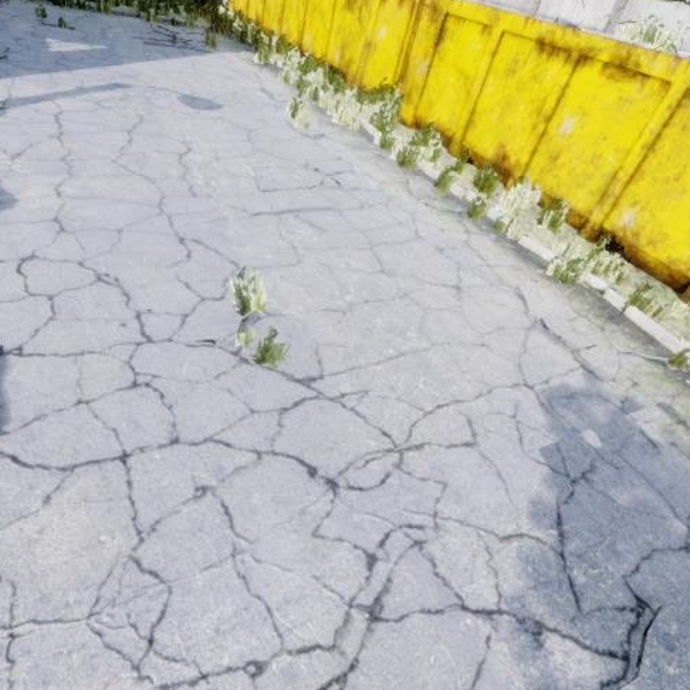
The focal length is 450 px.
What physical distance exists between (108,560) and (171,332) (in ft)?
6.11

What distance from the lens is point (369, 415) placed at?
141 inches

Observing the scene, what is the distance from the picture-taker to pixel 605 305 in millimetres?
6035

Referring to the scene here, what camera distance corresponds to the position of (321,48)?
13799mm

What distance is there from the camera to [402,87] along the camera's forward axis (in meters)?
13.3

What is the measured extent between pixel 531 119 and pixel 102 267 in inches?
305

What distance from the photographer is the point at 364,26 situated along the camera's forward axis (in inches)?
465

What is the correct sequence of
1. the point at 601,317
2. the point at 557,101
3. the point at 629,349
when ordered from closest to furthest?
the point at 629,349
the point at 601,317
the point at 557,101

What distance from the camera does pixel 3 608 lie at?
6.85 ft

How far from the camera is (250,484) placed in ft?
9.45

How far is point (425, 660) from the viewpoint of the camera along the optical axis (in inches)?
94.1

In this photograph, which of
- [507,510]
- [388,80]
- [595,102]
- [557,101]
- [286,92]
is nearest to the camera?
[507,510]

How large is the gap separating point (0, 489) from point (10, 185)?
397 centimetres

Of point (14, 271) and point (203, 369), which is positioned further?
point (14, 271)

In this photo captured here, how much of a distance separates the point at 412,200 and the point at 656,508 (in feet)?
17.5

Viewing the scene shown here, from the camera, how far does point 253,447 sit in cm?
309

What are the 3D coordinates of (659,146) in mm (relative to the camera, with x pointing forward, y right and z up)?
(6684, 4500, 2854)

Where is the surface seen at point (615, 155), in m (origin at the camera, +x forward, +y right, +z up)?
(7.20, 4.18, 2.95)

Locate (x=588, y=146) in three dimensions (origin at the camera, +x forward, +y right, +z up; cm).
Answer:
(752, 394, 323)

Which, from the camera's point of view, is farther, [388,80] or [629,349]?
[388,80]

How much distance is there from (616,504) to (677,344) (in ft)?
9.45

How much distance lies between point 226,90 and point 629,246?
28.4 ft

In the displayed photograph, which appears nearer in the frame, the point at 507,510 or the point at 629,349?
the point at 507,510
